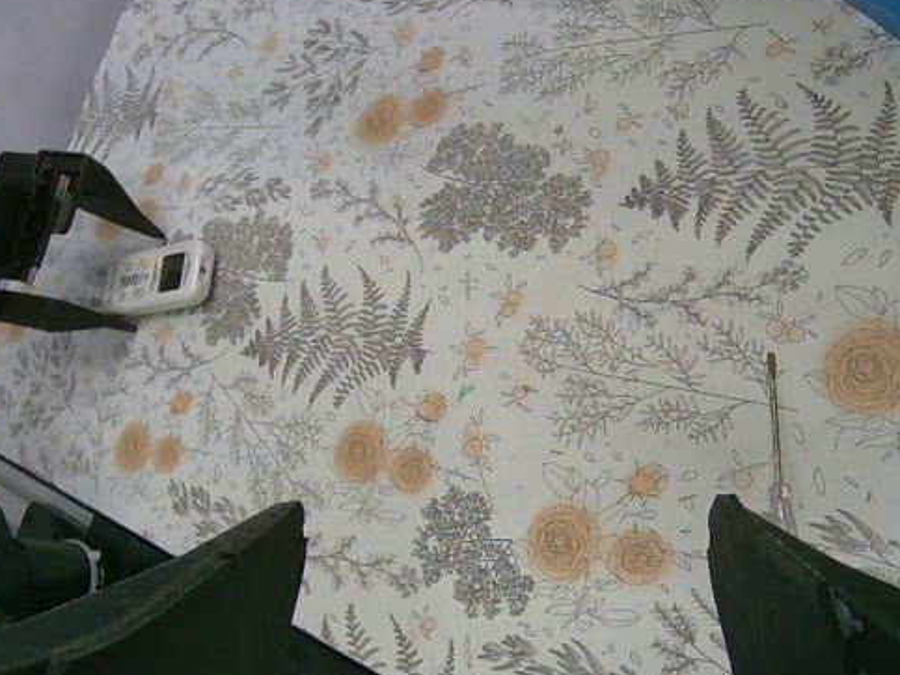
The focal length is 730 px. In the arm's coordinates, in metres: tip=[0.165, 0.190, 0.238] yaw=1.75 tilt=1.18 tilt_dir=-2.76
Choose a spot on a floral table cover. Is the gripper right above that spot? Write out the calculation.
Floral table cover: at (518, 215)
Where the gripper would land: (723, 580)
Offset right in the image ≈ -0.105 m
Offset up in the image ≈ 0.219 m
Image right, in the arm's axes = (cos(yaw), sin(yaw)) = (cos(1.75), sin(1.75)) = (-0.178, 0.984)
Image up, in the arm's axes = (-sin(yaw), cos(yaw)) = (-0.984, -0.178)
Move = offset right × image right + offset up × image up = -0.105 × (-0.178, 0.984) + 0.219 × (-0.984, -0.178) = (-0.197, -0.142) m
New position = tip + move = (0.165, 0.190) + (-0.197, -0.142) = (-0.032, 0.048) m
Length of the move = √((-0.197)² + (-0.142)²) = 0.243 m
Lined up (within 0.02 m)? 0.243 ≥ 0.02, so no
